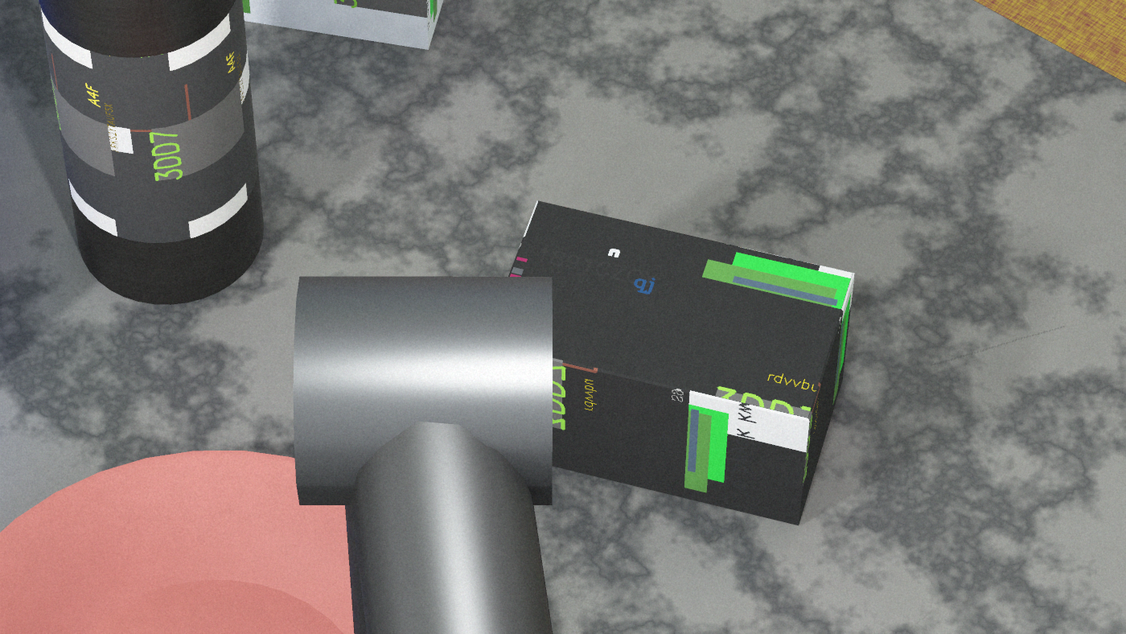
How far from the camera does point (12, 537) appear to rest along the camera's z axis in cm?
135.4

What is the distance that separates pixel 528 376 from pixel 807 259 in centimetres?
58.9

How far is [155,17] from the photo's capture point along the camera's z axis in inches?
51.83

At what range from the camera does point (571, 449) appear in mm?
1390

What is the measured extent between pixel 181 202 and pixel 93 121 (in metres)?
0.054

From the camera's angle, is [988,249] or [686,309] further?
[988,249]

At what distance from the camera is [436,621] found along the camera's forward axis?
86.9cm

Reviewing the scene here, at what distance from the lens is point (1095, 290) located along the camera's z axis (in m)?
1.458

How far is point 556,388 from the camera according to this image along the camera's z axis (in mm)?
1362

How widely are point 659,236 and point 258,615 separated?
0.210 metres

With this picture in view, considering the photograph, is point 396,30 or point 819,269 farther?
point 396,30

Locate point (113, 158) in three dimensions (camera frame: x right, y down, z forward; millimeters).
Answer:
(-172, -61, 1381)

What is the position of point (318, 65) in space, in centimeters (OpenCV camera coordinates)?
(-10.4, -10.7, 152.9)

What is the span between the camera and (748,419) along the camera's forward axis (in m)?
1.342

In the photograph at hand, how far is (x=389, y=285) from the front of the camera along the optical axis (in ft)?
2.975

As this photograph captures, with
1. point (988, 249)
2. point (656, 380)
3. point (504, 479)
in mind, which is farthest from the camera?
point (988, 249)
